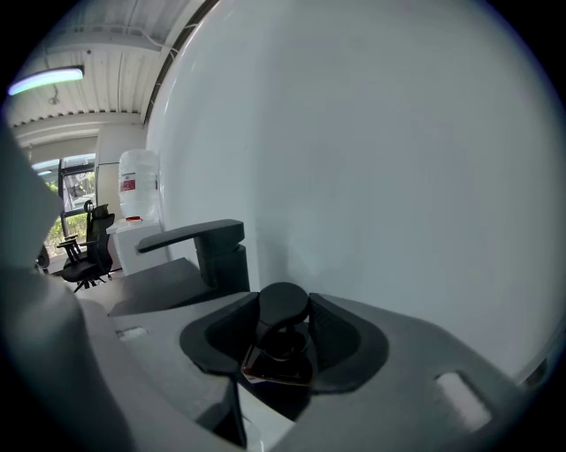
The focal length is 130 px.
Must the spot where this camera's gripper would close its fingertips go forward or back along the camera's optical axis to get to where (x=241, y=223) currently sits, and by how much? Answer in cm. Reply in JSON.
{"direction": "forward", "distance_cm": 2.7}

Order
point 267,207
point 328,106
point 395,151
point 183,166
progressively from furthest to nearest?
1. point 183,166
2. point 267,207
3. point 328,106
4. point 395,151

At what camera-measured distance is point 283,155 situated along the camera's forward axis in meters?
0.140

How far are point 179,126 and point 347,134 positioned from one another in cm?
54.9

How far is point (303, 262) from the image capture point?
0.485ft

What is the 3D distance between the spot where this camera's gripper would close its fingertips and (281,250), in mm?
60

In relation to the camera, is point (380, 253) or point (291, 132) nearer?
point (380, 253)

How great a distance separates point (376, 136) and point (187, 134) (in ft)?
1.472

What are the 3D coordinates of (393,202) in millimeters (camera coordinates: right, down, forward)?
(89, -19, 91)

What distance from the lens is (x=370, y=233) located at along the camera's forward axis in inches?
4.14

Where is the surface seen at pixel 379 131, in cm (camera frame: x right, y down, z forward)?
(8.1, -8.0, 8.4)

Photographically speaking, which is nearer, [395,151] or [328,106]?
[395,151]

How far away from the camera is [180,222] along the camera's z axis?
1.299ft

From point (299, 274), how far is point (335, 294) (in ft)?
0.154

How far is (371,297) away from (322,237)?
0.079 m

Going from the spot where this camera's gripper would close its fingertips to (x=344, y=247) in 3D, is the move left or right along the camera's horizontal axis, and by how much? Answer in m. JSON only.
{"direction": "right", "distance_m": 0.065}

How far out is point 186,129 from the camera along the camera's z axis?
0.290m

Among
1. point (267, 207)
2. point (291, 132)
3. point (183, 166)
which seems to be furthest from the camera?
point (183, 166)

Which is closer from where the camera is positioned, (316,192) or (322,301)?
(322,301)

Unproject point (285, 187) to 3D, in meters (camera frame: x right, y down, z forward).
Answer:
(0.001, -0.042, 0.146)

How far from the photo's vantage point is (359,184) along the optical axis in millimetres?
104

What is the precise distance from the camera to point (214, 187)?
0.754 ft

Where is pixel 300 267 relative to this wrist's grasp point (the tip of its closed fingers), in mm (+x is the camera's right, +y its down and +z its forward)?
(26, -3, 45)

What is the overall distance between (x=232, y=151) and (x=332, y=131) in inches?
6.05

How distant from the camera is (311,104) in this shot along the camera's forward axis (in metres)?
0.110

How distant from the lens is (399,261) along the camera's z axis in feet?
0.305

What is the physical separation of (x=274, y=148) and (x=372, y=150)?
0.342 feet
